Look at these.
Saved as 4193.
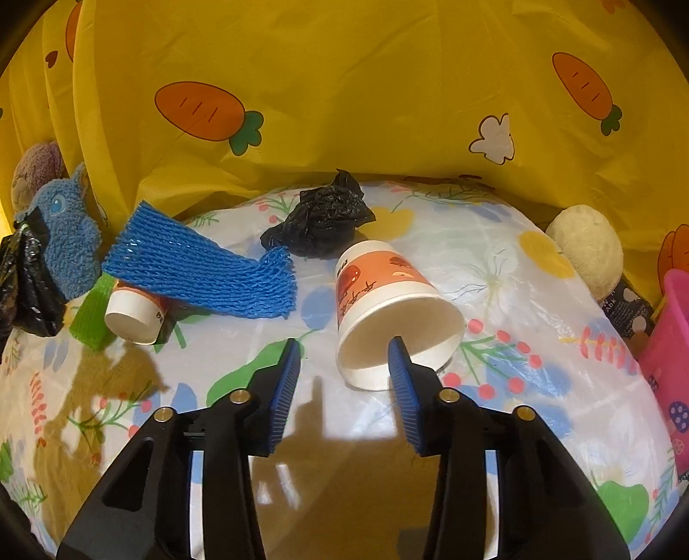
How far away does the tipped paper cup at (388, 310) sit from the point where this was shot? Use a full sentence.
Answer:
By my estimate, the tipped paper cup at (388, 310) is 12.0 cm from the camera.
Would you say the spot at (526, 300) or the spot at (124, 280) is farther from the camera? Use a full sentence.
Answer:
Of the spot at (526, 300) and the spot at (124, 280), the one sitting further away is the spot at (526, 300).
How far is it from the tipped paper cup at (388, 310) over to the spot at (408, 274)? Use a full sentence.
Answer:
The tipped paper cup at (388, 310) and the spot at (408, 274) sit about 2.9 cm from each other.
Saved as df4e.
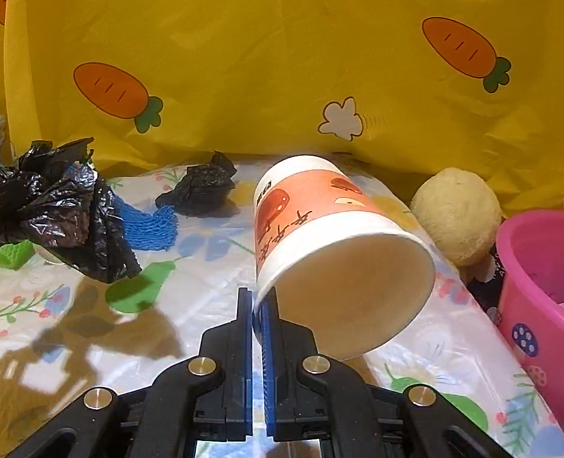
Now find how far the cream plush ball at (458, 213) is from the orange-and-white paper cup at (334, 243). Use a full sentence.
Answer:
distance from the orange-and-white paper cup at (334, 243) to the cream plush ball at (458, 213) is roughly 37.7 cm
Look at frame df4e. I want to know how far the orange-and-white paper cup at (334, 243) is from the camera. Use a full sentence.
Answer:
In camera coordinates, the orange-and-white paper cup at (334, 243) has a depth of 10.9 cm.
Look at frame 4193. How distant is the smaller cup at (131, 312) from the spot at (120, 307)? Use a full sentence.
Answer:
The direct distance between the spot at (120, 307) and the smaller cup at (131, 312) works out to 1.2 cm.
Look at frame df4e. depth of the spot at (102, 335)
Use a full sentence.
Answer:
From the lens, the spot at (102, 335) is about 26.0 cm away.
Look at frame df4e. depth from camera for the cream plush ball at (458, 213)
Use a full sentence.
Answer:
By my estimate, the cream plush ball at (458, 213) is 41.3 cm from the camera.
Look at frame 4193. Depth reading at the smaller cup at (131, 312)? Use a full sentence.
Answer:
The picture puts the smaller cup at (131, 312) at a depth of 15.9 cm.
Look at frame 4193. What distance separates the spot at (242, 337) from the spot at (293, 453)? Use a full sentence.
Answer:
As the crow flies, the spot at (242, 337) to the spot at (293, 453) is 10.0 cm.
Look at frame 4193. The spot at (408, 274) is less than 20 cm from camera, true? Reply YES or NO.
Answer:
YES
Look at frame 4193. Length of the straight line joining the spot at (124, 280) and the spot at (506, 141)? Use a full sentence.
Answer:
The Euclidean distance from the spot at (124, 280) to the spot at (506, 141) measures 38.6 cm.
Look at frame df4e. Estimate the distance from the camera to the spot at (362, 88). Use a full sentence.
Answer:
Along the camera's viewing axis, the spot at (362, 88) is 42.4 cm out.
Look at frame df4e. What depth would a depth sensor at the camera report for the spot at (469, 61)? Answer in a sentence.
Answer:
The camera's distance to the spot at (469, 61) comes out to 43.6 cm.
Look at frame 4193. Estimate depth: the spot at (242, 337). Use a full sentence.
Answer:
The range from the camera to the spot at (242, 337) is 19.4 cm.
